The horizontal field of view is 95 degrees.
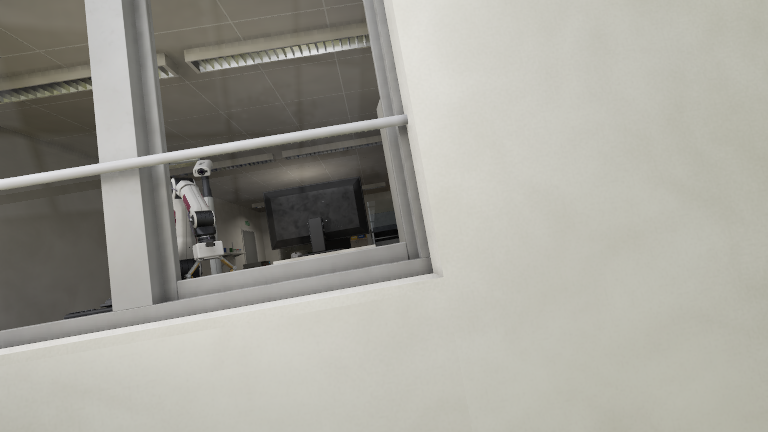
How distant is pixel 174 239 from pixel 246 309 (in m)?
0.456

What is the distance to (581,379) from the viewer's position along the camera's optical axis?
95.9 cm

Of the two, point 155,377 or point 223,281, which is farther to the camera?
point 223,281

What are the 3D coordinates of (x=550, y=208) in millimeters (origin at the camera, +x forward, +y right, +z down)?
(1007, 478, -22)

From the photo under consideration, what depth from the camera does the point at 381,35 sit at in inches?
49.32

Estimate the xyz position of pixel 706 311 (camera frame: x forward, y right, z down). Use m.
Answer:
(0.982, 0.903, 0.268)

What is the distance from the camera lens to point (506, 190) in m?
1.011

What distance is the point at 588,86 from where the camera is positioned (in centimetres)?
104.6

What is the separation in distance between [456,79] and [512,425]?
984 millimetres

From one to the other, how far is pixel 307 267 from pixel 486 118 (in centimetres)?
76.6

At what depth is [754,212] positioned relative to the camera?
3.323 ft

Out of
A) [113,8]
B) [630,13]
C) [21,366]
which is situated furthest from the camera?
[113,8]

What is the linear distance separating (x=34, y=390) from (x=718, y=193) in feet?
6.500

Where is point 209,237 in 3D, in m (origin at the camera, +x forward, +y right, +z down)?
(1.382, -0.688, 0.085)

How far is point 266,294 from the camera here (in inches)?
45.39

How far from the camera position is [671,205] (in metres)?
1.012

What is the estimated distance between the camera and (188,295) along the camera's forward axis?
4.002ft

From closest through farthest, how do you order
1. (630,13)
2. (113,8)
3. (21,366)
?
(21,366)
(630,13)
(113,8)

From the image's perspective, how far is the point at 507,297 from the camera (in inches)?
38.55

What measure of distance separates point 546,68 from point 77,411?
1.625 m

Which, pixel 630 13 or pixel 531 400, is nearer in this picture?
pixel 531 400

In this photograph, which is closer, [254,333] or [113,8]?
[254,333]

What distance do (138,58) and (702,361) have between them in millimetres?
2067
